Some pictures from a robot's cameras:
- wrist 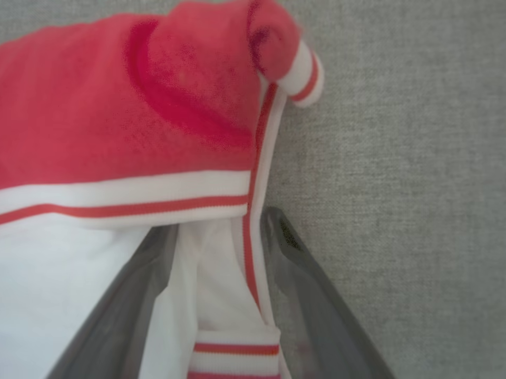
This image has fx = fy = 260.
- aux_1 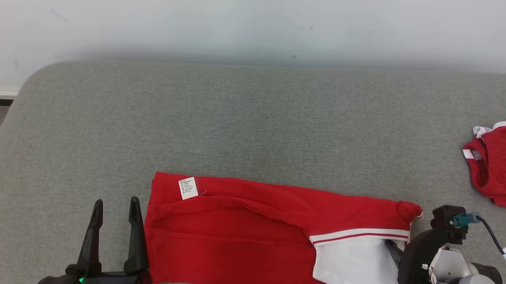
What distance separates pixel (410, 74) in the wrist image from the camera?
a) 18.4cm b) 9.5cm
b) 9.5cm
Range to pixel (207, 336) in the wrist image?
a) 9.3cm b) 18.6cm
a) 9.3cm
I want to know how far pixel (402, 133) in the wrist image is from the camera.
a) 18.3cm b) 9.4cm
b) 9.4cm
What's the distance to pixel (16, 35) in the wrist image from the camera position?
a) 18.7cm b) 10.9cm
b) 10.9cm
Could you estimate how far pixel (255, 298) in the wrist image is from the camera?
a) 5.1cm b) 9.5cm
b) 9.5cm
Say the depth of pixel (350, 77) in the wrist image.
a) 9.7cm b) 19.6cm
a) 9.7cm
